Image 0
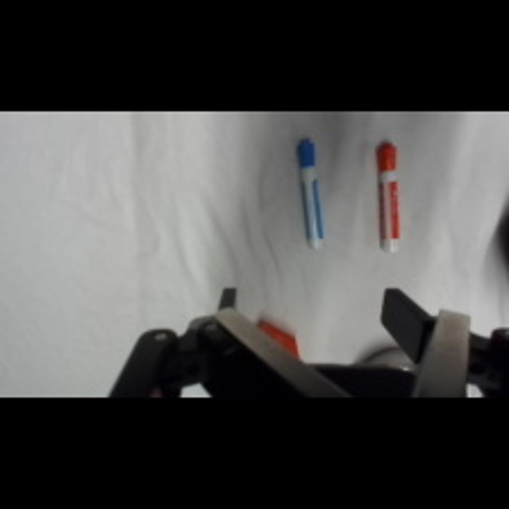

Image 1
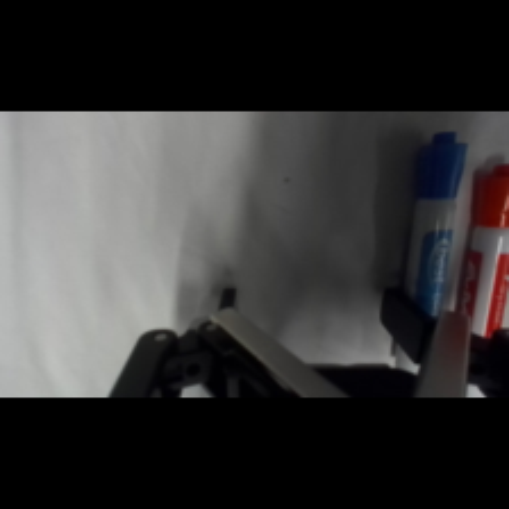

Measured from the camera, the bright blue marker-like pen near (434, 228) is 133 mm away.
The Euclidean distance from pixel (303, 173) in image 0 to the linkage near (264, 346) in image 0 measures 261 mm.
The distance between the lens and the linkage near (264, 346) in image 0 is 90 mm.
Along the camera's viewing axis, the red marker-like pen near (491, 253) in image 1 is 136 mm out.
